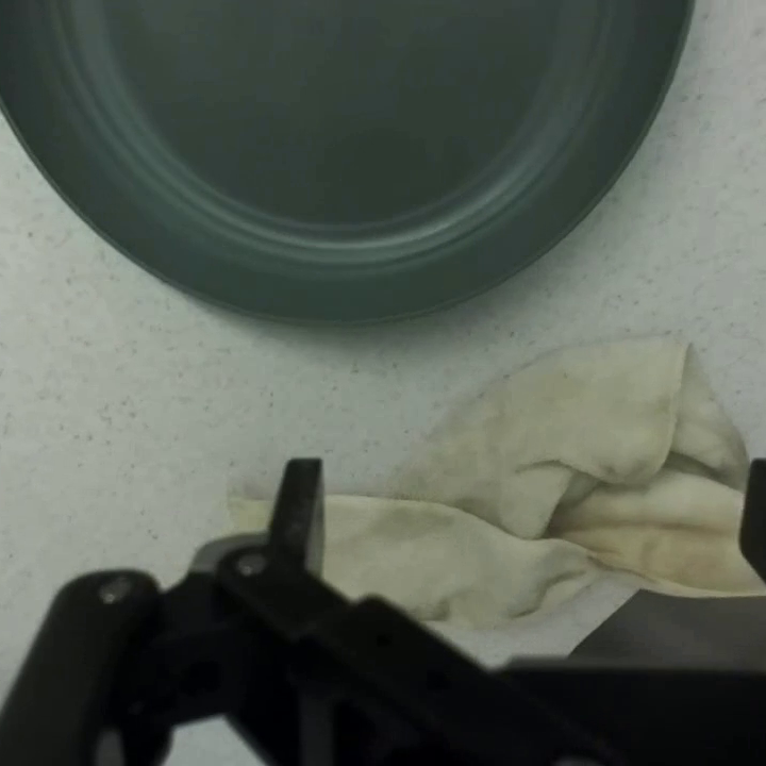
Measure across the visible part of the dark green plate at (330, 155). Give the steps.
Real size ≈ 21.8 cm
Opposite edges: (35, 161), (627, 161)
Size in the image = 627 − 35 = 592 px
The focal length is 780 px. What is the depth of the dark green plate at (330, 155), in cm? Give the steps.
Depth = focal length × real size ÷ size in the image = 780 × 21.8 ÷ 592 = 28.7 cm
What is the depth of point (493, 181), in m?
0.315
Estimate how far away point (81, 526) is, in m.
0.395
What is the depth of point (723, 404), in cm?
36.3
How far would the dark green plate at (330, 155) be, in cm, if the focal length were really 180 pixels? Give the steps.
Depth = focal length × real size ÷ size in the image = 180 × 21.8 ÷ 592 = 6.6 cm
